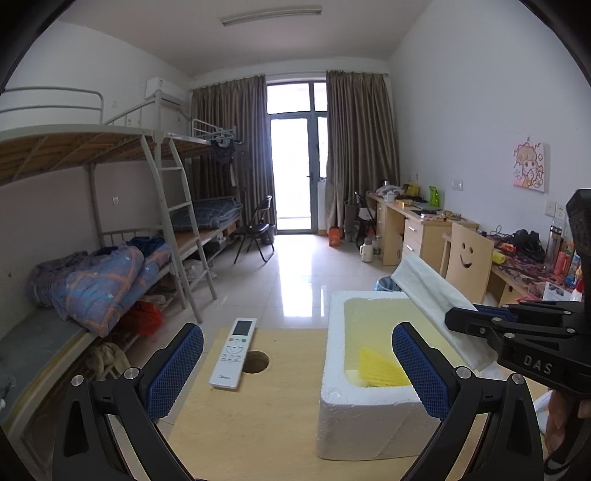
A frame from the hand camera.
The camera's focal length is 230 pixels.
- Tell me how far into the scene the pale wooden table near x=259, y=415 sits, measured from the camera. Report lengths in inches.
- 10.8 in.
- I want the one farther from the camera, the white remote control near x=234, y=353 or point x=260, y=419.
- The white remote control near x=234, y=353.
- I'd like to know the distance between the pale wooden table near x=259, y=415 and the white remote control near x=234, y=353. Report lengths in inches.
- 5.1 in.
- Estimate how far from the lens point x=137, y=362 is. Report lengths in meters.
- 1.135 m.
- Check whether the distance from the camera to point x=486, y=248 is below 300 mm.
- No.
